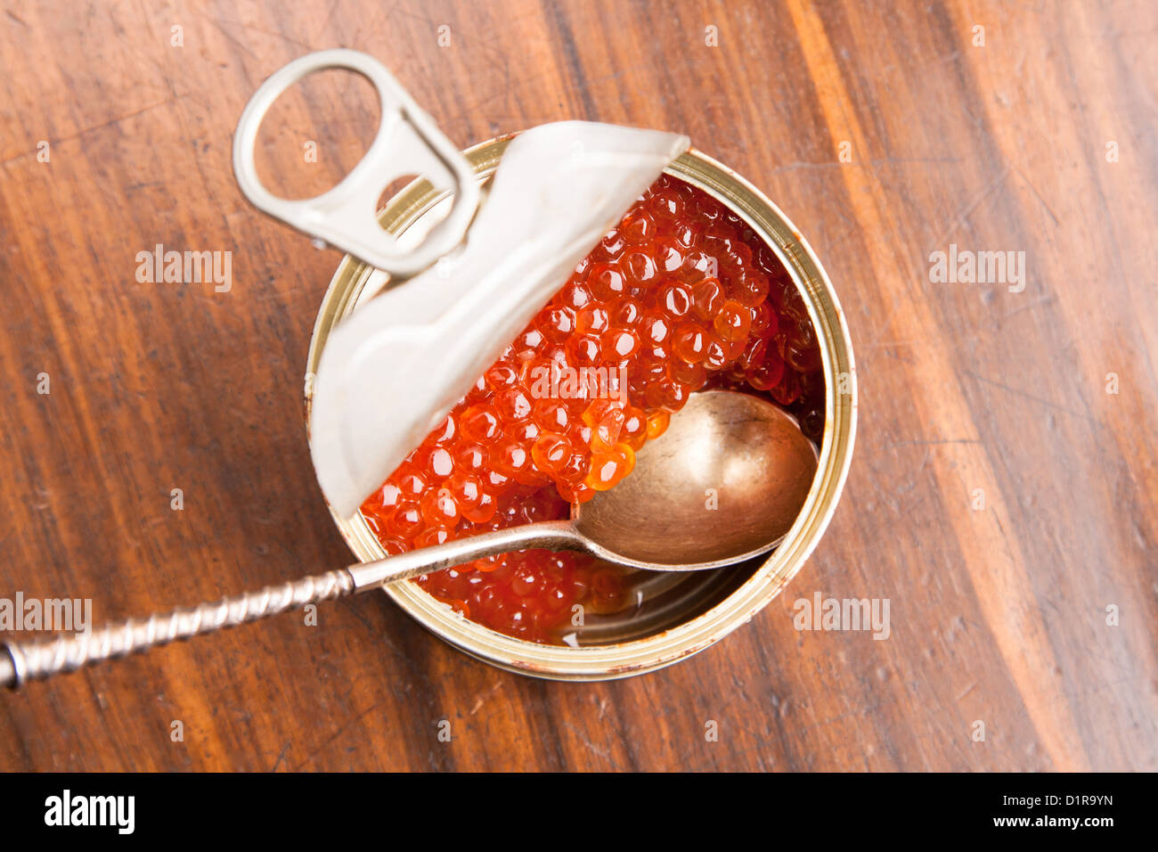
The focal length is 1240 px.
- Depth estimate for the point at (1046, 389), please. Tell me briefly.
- Its depth is about 24 cm.
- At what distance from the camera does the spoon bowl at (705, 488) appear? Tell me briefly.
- About 22 cm from the camera.
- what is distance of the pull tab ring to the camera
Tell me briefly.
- Depth: 16 cm.
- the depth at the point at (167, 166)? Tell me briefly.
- The depth is 23 cm.
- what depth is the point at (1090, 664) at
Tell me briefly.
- 24 cm or so.
